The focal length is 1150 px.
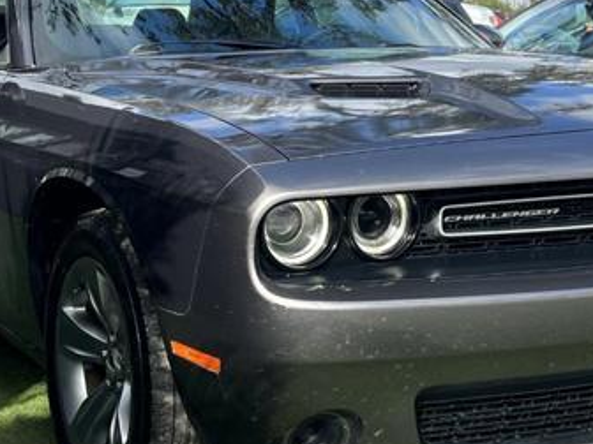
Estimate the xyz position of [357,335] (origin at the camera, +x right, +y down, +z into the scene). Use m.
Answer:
(0.12, 0.22, 2.23)

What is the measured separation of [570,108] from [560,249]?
1.42 feet

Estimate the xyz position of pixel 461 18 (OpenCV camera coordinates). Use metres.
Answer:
(0.64, -0.80, 4.44)

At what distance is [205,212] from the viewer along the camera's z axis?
2.30 meters

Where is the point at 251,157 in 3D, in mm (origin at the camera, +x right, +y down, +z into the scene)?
(-89, -127, 2280)

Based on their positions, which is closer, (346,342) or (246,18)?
(346,342)

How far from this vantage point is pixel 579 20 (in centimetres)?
750

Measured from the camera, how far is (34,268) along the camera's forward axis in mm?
3162

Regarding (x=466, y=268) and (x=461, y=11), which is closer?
(x=466, y=268)

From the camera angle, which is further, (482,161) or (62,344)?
(62,344)

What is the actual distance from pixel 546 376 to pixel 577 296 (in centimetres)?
20

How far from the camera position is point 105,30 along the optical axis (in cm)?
353

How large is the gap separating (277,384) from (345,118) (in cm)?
61

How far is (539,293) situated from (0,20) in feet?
7.37

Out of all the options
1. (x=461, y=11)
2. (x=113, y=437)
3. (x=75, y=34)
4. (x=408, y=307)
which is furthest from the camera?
(x=461, y=11)

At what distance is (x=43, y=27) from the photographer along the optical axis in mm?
3564

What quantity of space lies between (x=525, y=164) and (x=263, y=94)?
0.72m

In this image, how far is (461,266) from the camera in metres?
2.34

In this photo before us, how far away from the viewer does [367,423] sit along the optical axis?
2371 millimetres

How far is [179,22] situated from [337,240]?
1525 millimetres

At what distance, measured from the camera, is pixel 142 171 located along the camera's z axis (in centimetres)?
253

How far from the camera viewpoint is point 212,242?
2.28 m

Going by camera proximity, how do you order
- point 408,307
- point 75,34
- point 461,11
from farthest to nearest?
point 461,11 → point 75,34 → point 408,307
